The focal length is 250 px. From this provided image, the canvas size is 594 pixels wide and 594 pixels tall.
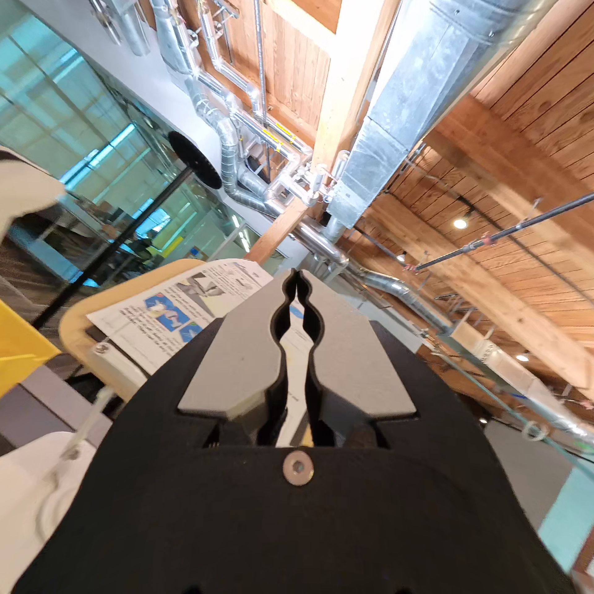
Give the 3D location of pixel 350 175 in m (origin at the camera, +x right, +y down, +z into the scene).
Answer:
(0.393, -0.898, 1.848)

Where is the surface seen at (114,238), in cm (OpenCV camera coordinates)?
(-270.1, -87.0, 367.8)

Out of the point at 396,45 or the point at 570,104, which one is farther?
the point at 570,104

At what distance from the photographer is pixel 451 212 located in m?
2.60

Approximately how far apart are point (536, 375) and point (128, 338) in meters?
5.70

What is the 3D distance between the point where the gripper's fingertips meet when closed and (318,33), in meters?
2.42

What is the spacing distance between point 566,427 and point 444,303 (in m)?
2.01

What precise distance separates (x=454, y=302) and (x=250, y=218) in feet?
11.13

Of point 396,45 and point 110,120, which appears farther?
point 110,120

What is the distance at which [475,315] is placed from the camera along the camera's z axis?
365.7 cm

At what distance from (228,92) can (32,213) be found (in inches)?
149.00

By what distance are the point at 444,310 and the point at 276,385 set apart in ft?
15.71

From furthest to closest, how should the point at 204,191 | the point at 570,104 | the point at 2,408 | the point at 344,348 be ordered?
the point at 204,191
the point at 570,104
the point at 2,408
the point at 344,348

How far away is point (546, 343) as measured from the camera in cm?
284.8

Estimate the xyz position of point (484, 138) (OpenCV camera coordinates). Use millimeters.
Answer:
(1261, -1068, 1675)

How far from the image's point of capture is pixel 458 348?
3154 mm

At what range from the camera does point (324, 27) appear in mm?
1690

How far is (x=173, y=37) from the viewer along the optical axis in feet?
7.57

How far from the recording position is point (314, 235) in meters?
2.99

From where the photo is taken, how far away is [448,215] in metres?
2.66

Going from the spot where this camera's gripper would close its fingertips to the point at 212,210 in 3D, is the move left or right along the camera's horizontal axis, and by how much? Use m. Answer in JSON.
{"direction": "left", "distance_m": 1.483}

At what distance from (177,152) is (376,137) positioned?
49.69 inches

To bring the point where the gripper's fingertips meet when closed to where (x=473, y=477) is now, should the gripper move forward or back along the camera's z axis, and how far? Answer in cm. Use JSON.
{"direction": "back", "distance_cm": 10.0}

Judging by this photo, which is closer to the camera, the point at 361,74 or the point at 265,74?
the point at 361,74

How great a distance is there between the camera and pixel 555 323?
2.87 m

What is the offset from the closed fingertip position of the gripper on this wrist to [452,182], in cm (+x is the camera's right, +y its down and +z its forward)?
(144.9, -105.1, 217.0)

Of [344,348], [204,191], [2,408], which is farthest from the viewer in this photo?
[204,191]
